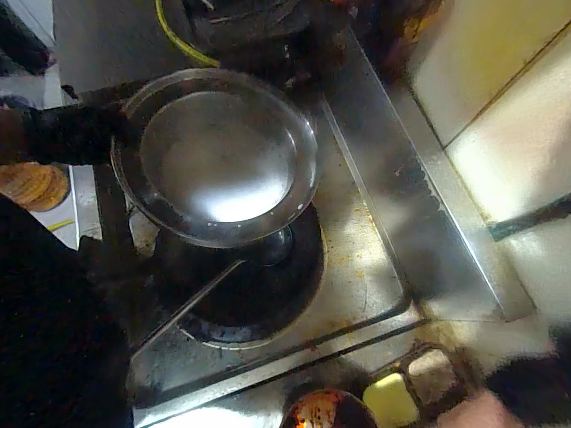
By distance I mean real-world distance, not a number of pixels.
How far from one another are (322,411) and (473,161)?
22.53 inches

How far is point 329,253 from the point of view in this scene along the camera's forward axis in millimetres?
747

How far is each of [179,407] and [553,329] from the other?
674mm

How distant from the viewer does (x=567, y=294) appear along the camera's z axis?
1.338 feet

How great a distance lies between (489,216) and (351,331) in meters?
0.375

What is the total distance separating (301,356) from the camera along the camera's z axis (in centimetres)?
63.0

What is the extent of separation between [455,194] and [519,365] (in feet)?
0.916

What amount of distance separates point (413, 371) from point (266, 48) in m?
0.877

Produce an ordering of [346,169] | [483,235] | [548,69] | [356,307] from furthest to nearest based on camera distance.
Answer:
1. [346,169]
2. [356,307]
3. [483,235]
4. [548,69]

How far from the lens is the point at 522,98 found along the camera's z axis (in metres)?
0.379

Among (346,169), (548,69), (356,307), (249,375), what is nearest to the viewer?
(548,69)

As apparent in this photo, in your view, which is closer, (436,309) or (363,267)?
(436,309)

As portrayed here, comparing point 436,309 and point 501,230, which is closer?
point 501,230

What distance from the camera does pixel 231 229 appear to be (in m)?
0.406

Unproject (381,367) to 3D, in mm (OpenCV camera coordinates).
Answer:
(211, 336, 621)

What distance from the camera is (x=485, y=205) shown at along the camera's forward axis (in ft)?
1.599

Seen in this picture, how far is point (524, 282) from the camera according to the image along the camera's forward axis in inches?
17.59

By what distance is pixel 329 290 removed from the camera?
0.718m

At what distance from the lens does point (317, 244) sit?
0.646m

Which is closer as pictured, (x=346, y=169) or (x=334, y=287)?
(x=334, y=287)

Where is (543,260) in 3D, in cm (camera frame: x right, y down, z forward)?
(39.1, 7.0, 43.0)

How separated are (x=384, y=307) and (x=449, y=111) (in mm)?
466

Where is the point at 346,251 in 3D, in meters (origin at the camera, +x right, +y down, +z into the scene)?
(0.161, 0.099, 0.746)
